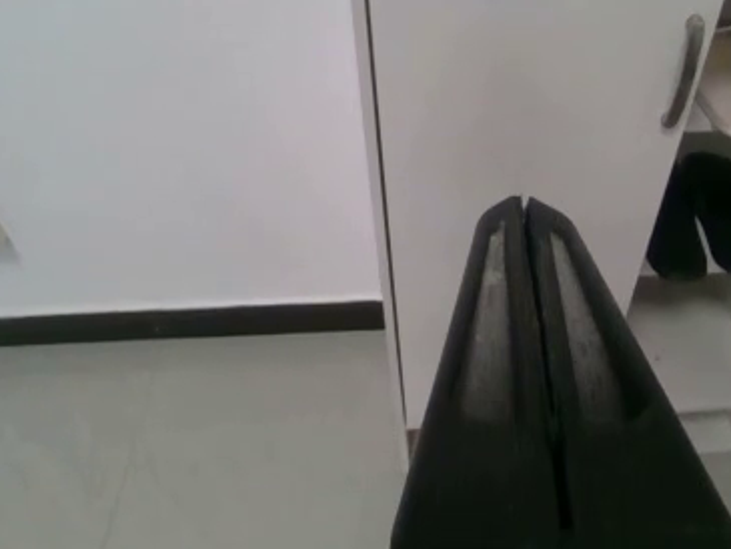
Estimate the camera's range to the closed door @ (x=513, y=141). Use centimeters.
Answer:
~50.9cm
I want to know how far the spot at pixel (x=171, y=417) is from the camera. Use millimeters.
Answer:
~1079mm
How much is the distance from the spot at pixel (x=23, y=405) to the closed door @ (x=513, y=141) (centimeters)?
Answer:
~93.8cm
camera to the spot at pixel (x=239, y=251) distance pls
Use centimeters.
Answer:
~102.0cm
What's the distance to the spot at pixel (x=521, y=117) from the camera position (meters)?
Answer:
~0.490m
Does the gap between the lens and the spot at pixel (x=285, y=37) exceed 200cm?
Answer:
nope
